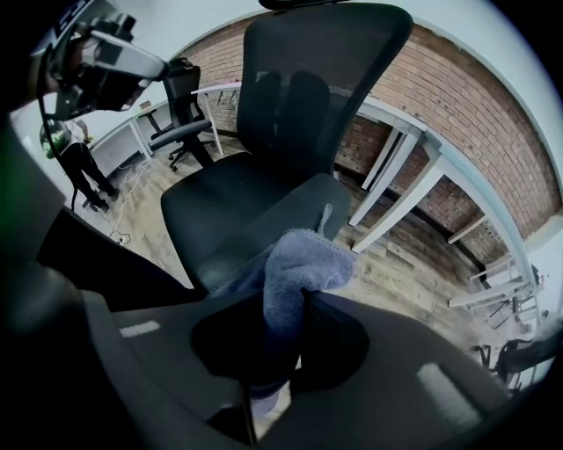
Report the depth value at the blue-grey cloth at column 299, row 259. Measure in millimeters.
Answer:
The camera is 98 mm from the blue-grey cloth at column 299, row 259.
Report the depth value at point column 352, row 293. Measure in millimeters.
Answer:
The camera is 685 mm from point column 352, row 293.
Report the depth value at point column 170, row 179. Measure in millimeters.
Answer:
The camera is 1166 mm from point column 170, row 179.
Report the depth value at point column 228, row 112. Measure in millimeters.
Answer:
The camera is 1362 mm from point column 228, row 112.
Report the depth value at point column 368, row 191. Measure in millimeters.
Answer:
The camera is 1141 mm from point column 368, row 191.
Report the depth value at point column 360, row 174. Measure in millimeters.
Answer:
The camera is 1139 mm from point column 360, row 174.
